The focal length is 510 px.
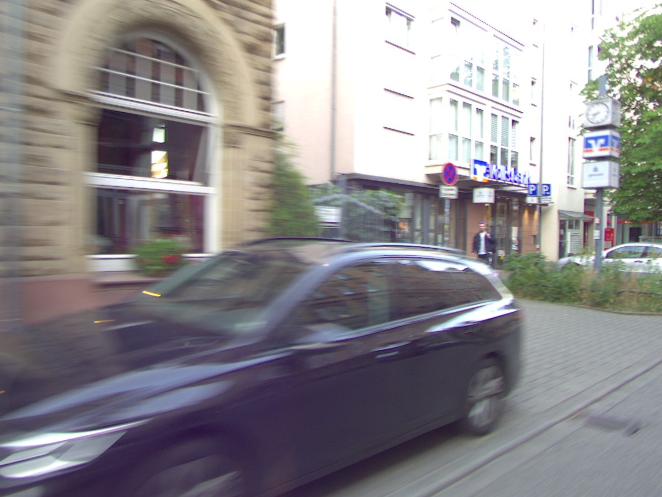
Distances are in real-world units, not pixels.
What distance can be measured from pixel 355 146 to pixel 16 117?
40.2 feet

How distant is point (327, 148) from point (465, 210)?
7.15 meters

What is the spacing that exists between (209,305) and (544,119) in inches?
1015

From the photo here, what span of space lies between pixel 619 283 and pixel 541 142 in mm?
16115

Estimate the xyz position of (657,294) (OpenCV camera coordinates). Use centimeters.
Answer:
(679, 93, 1149)

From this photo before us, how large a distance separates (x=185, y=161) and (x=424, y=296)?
445cm

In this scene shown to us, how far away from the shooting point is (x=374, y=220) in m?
9.21

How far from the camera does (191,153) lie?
7.12 m

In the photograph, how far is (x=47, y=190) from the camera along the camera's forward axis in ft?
16.6

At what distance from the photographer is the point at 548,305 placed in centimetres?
1152

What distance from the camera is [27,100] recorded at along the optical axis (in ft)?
16.0

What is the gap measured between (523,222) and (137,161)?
19954 millimetres

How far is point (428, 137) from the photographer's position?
19035mm

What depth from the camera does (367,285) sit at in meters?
3.66

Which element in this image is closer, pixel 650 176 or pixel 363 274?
pixel 363 274

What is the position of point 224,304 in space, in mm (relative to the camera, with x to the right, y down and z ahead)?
(-895, 446, 4187)

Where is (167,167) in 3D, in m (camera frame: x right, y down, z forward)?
(-2.63, -1.25, 7.96)

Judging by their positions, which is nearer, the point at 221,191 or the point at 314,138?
the point at 221,191

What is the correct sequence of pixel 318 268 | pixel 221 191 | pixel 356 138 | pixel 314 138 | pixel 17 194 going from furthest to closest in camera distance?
1. pixel 314 138
2. pixel 356 138
3. pixel 221 191
4. pixel 17 194
5. pixel 318 268

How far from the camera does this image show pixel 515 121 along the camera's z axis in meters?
22.9

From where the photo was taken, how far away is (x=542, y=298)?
40.4ft

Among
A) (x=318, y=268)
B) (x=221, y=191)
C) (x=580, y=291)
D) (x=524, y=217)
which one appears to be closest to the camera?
(x=318, y=268)

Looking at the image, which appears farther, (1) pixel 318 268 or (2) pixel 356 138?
(2) pixel 356 138
